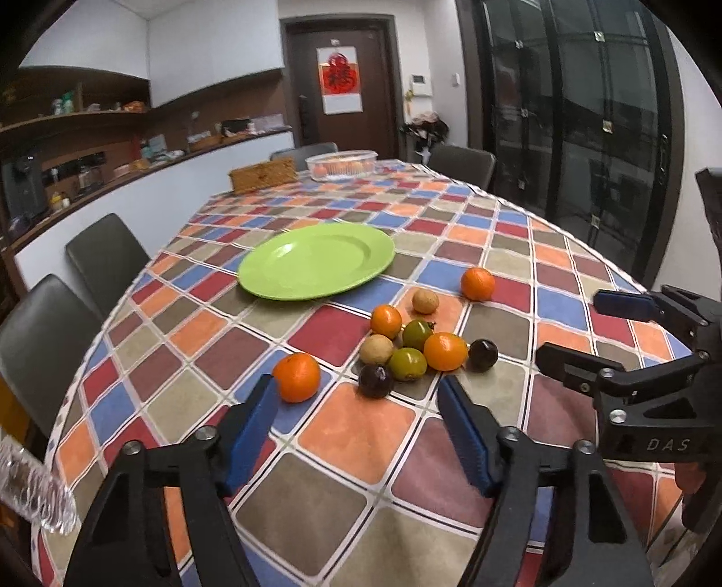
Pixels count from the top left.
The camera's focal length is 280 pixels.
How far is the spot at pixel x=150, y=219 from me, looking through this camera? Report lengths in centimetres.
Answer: 115.8 centimetres
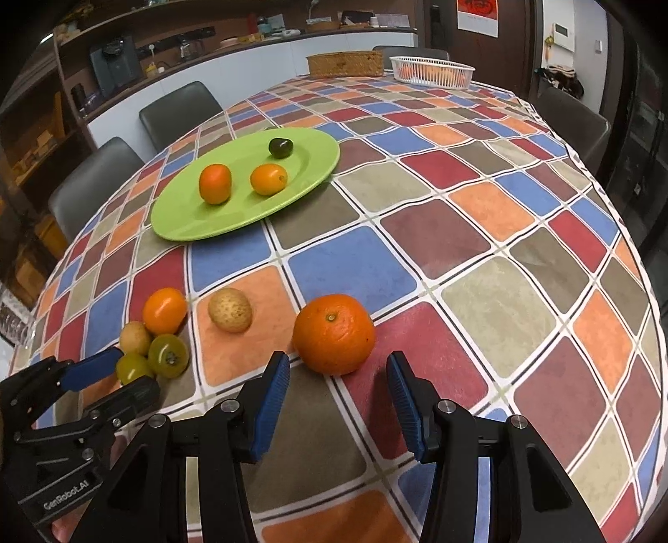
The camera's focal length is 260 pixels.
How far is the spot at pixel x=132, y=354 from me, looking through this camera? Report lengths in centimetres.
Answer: 12.6 centimetres
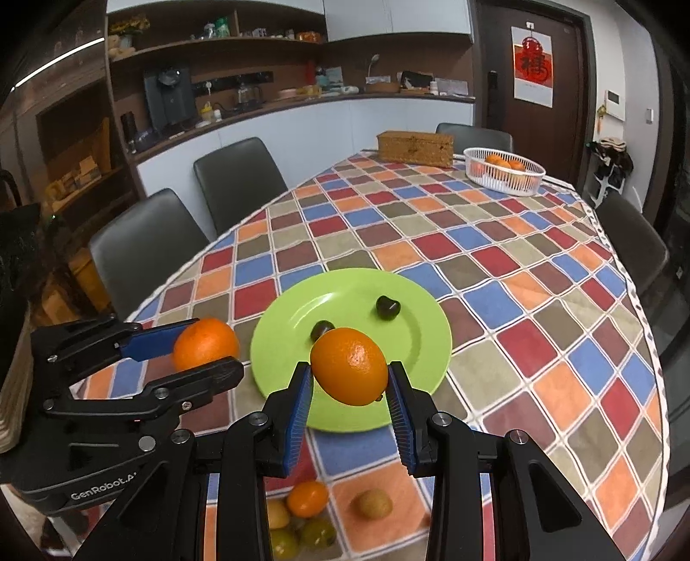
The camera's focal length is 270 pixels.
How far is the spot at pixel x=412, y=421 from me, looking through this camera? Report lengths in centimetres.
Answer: 7.8 centimetres
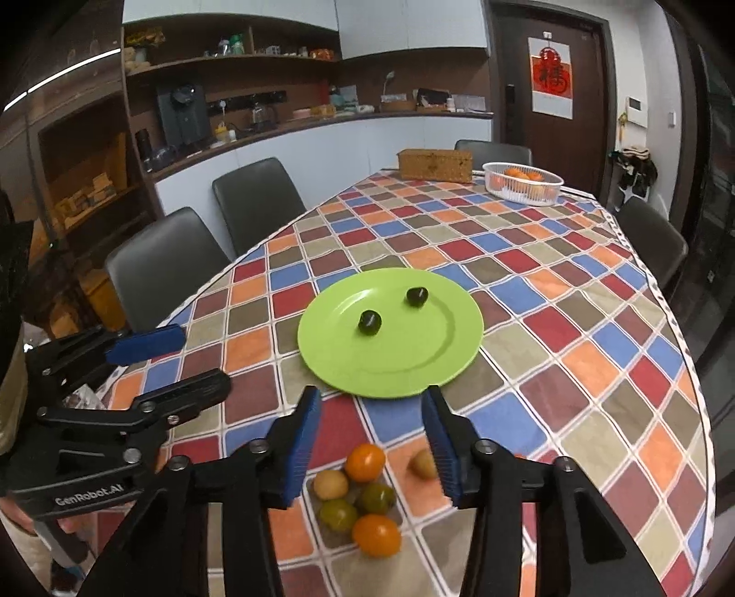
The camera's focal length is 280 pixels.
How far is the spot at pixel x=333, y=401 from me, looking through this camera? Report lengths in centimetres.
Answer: 27.8 centimetres
